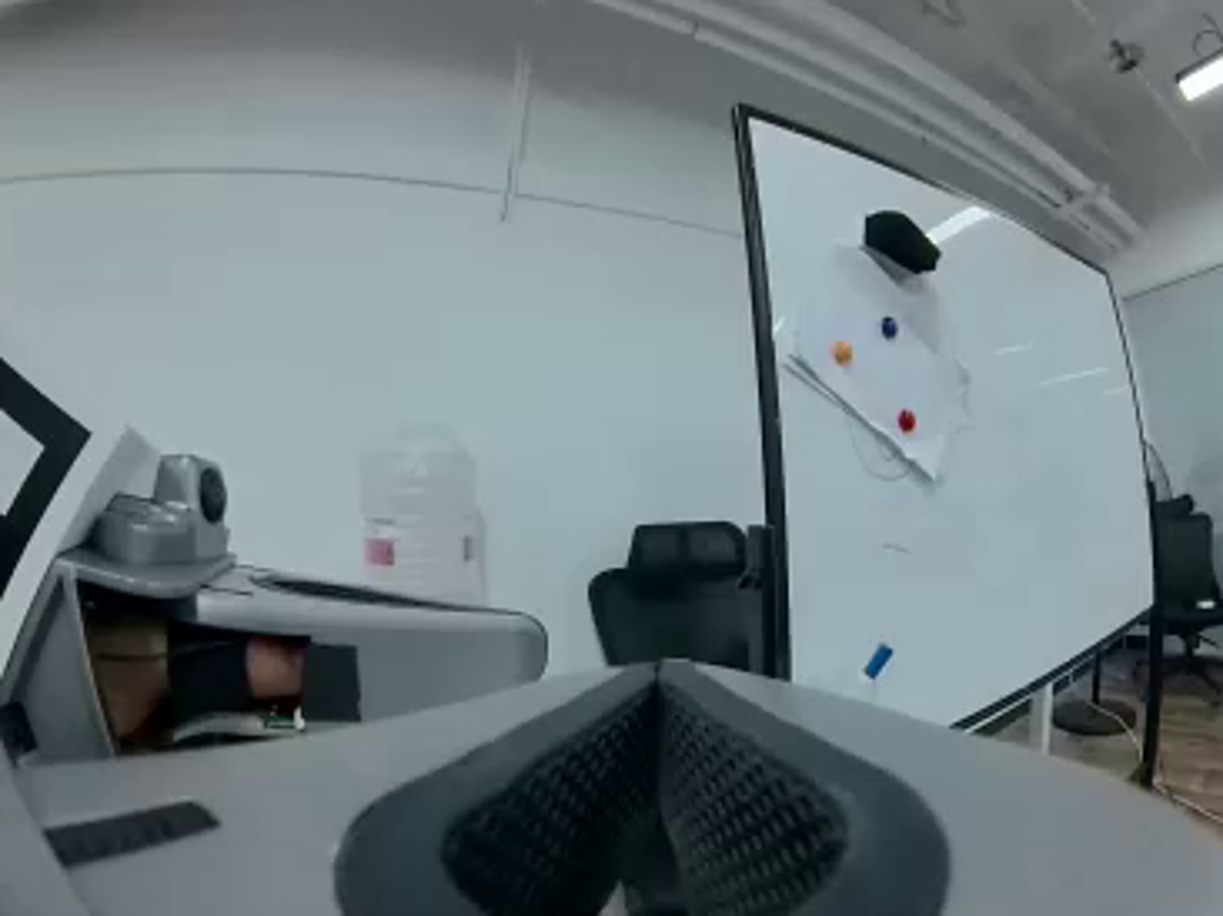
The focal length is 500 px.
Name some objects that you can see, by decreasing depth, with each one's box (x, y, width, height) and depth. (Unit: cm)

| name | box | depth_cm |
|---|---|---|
| clear plastic jug | [361, 425, 124, 180] | 105.2 |
| black whiteboard eraser | [865, 211, 74, 63] | 65.8 |
| white paper sheet | [782, 247, 187, 234] | 65.2 |
| whiteboard | [738, 110, 415, 615] | 62.7 |

